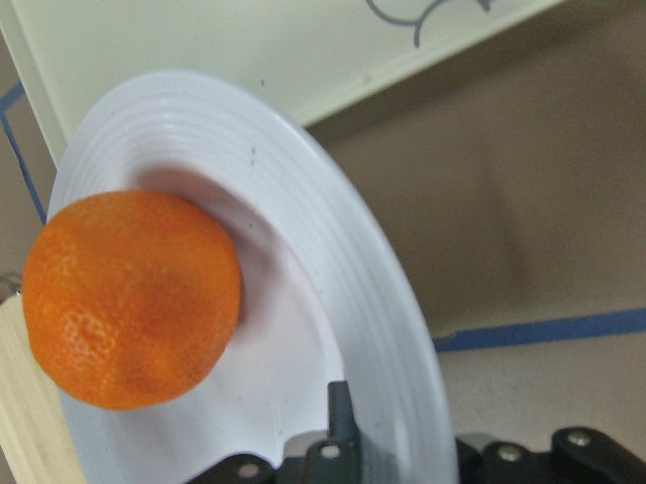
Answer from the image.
**Any idea how far the surface at 513,44 is from the orange @ 132,297?**
16.5 cm

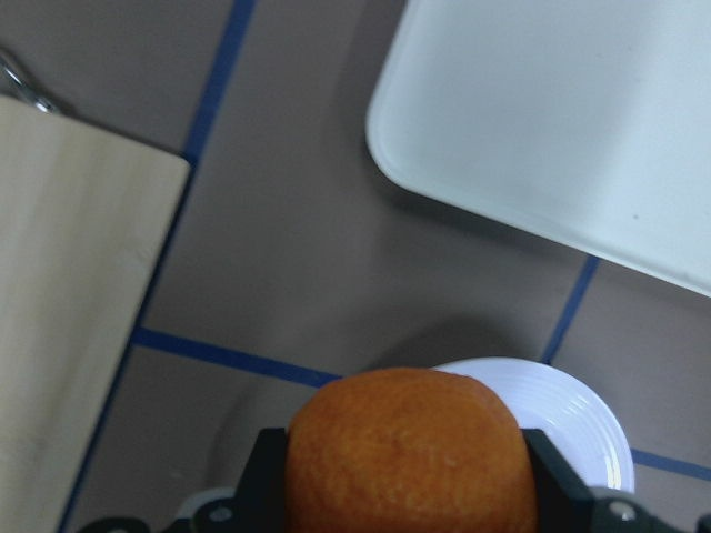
**Any idea how far the surface at 656,179 is from the orange @ 407,455?**
27.6 cm

